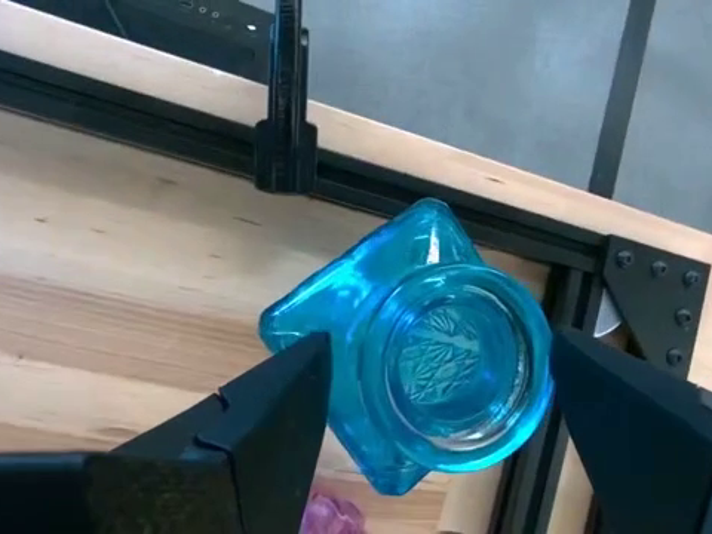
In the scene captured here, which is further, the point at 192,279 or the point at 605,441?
the point at 192,279

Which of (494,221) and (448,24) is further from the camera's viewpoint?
(448,24)

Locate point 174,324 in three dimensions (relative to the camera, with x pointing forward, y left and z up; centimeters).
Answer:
(22.0, 7.9, -2.5)

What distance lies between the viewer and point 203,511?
5.3 centimetres

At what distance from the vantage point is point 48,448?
0.727ft

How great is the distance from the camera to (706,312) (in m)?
0.251

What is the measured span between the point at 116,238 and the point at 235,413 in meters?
0.174

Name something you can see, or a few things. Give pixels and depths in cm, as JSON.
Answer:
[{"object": "cyan vase", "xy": [429, 349], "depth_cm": 11.6}]

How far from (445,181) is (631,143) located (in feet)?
3.925

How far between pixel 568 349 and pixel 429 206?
6.0 cm

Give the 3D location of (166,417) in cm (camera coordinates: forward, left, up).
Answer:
(22.1, 8.3, -6.7)

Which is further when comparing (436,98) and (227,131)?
(436,98)

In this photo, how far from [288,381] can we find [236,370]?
15.4 centimetres

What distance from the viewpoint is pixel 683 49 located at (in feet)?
3.935

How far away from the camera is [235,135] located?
205mm

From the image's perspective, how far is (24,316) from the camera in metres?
0.213

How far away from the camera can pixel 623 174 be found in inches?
46.43

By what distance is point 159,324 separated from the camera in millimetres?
220
